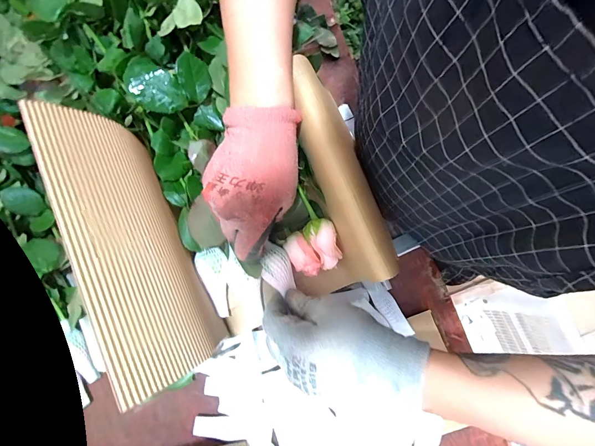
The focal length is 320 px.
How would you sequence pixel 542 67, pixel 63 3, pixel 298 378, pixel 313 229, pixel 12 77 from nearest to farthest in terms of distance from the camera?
pixel 542 67
pixel 298 378
pixel 313 229
pixel 63 3
pixel 12 77

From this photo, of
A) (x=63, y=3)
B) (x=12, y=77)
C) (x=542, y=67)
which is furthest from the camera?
(x=12, y=77)

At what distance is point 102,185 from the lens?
10.26 inches

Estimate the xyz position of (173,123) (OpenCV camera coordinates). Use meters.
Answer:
(-0.129, -0.103, 0.330)

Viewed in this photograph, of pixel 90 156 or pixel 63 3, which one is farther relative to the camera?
pixel 63 3

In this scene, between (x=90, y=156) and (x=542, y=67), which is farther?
(x=90, y=156)

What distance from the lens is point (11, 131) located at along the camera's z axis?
15.51 inches

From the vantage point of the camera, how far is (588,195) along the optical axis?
145mm

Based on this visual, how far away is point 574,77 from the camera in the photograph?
4.78 inches

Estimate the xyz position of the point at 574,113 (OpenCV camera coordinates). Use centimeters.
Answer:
(11.1, -4.4, 12.7)

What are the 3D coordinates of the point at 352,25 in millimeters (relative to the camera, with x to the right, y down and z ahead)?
(243, -878, 1420)

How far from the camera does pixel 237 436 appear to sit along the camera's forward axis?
1.234 ft

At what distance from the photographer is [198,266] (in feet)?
1.024

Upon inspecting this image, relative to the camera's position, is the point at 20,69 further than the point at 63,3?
Yes

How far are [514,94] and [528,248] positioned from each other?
9.3 cm

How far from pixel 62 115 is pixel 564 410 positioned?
39.9cm

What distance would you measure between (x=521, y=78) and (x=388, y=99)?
0.107 metres

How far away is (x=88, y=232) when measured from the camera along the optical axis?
0.246m

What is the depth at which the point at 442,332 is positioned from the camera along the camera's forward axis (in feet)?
1.350

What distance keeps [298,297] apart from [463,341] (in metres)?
0.255

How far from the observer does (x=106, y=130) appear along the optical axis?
26.3 centimetres

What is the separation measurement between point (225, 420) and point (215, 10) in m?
0.494

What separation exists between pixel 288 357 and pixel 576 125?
22.2 centimetres
